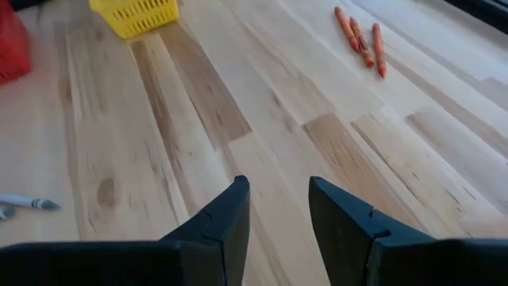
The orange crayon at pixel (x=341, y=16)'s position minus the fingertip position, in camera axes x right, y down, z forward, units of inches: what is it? [3.9, -7.4, 9.2]
